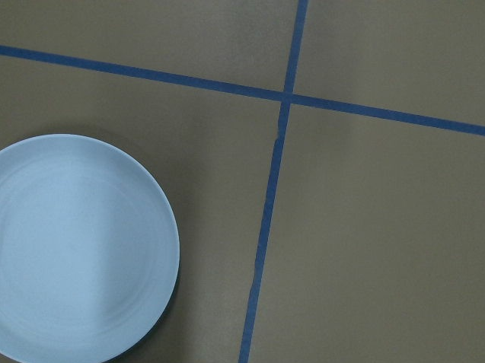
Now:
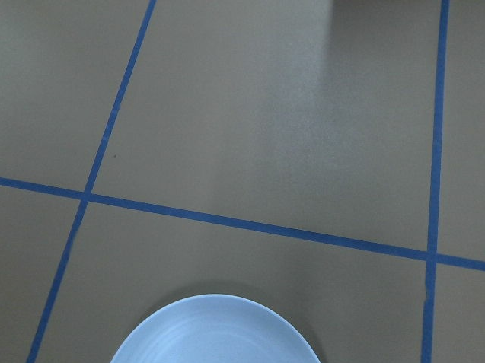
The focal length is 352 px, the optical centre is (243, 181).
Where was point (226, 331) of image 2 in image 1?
[80, 173]
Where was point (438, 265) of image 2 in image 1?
[291, 105]
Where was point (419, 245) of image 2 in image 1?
[277, 86]
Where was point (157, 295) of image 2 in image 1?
[8, 142]
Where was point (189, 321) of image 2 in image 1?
[39, 164]
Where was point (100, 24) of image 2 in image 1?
out of view
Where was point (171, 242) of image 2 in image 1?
[17, 86]
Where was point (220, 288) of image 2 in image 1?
[74, 133]
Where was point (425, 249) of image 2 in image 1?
[281, 90]
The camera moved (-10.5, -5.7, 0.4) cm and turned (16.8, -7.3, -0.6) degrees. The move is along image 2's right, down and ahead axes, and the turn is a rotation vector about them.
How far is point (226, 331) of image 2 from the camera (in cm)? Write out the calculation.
Match in image 1: (80, 173)
Lens distortion: small
Corrected for the turn = (80, 173) rotated by (-16.8, 7.3, 0.6) degrees = (127, 275)
Shift in x = 127 - 226 = -99 px
Pixels from centre = 127 - 243 = -116 px
Depth = (focal length · move right - pixels from centre · move ahead) / shift = (352 · (-10.5) - (-116) · 0.4) / (-99) = (-3696 - (-46.4)) / (-99) = -3649.6 / (-99) = 36.9 cm
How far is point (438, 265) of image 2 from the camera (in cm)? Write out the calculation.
Match in image 1: (291, 105)
Lens distortion: small
Corrected for the turn = (291, 105) rotated by (-16.8, 7.3, 0.6) degrees = (337, 210)
Shift in x = 337 - 438 = -101 px
Pixels from centre = 337 - 243 = 94 px
Depth = (focal length · move right - pixels from centre · move ahead) / shift = (352 · (-10.5) - 94 · 0.4) / (-101) = (-3696 - 37.6) / (-101) = -3733.6 / (-101) = 37.0 cm
